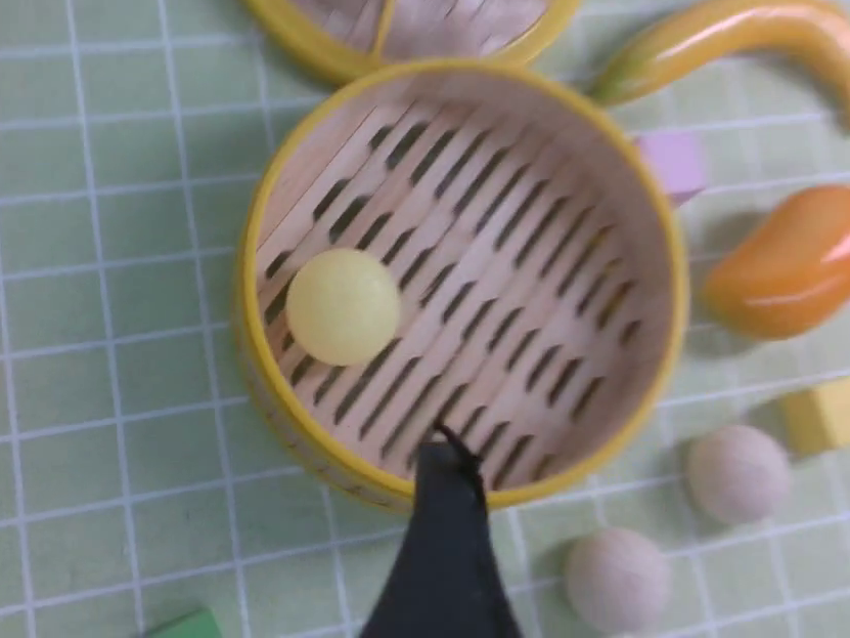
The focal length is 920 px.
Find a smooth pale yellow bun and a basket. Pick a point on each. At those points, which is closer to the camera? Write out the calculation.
Smooth pale yellow bun: pixel (345, 301), depth ≈ 41.0 cm
Basket: pixel (458, 170), depth ≈ 48.1 cm
Comparison: 41.0 < 48.1
Closer to the camera: smooth pale yellow bun
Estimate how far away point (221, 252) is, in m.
0.47
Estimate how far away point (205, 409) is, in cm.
44.8
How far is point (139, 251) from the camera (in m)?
0.46
